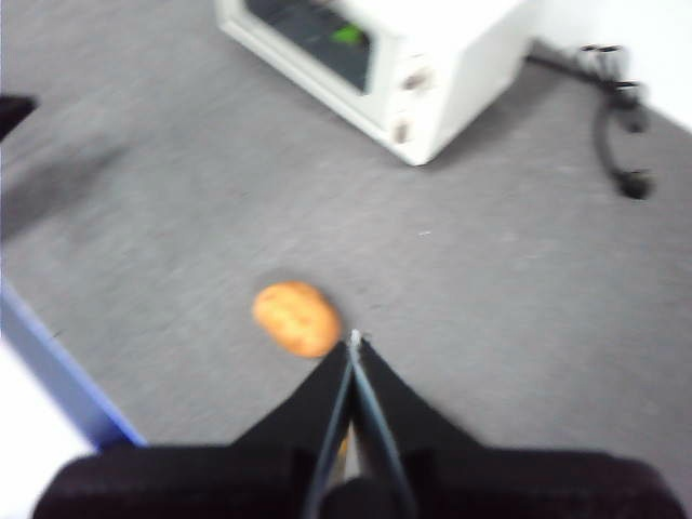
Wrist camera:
* **nearest pick (the spot at pixel [575, 428], the spot at pixel [327, 130]):** The spot at pixel [575, 428]
* **straight-line distance the spot at pixel [643, 403] to the potato seen at [294, 318]:** 377mm
* **nearer of the spot at pixel [297, 442] and the spot at pixel [520, 378]:** The spot at pixel [297, 442]
* **distance between the spot at pixel [297, 442] and the spot at pixel [327, 130]:** 605mm
* **measured depth of the potato seen at [294, 318]:** 470mm
* **the spot at pixel [643, 403] depth value:** 515mm
* **nearer the camera, the spot at pixel [287, 318] or the spot at pixel [603, 97]:** The spot at pixel [287, 318]
